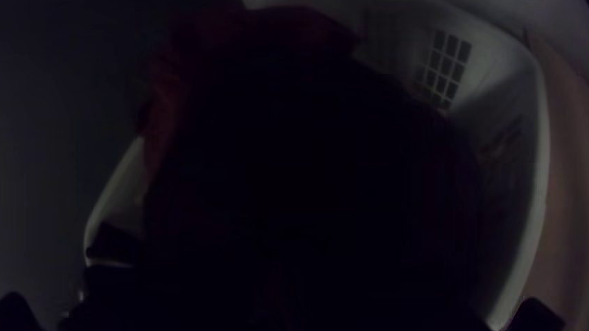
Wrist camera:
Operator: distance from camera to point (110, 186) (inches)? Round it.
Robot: Approx. 9 in.
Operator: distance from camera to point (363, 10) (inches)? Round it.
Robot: Approx. 13 in.
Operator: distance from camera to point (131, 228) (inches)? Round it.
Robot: Approx. 10 in.
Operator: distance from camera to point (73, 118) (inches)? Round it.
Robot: Approx. 12 in.
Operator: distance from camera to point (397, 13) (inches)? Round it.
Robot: Approx. 11 in.
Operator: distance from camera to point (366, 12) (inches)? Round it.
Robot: Approx. 13 in.
